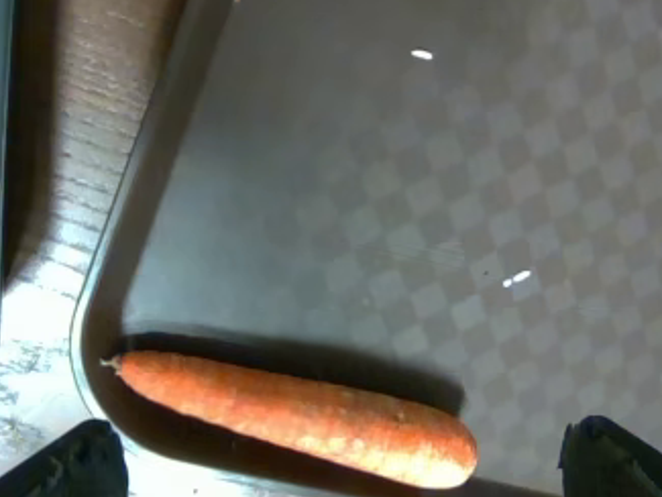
The photo places the black rectangular tray at (553, 180) at a depth of 247 millimetres.
Laterally, the orange carrot-like stick at (377, 432) lies away from the gripper tips by 14 millimetres right.
Judging by eye, the orange carrot-like stick at (377, 432) is 226 millimetres from the camera.
Compared with the fingertips, the black rectangular tray at (553, 180) sits off to the side by 80 millimetres right.
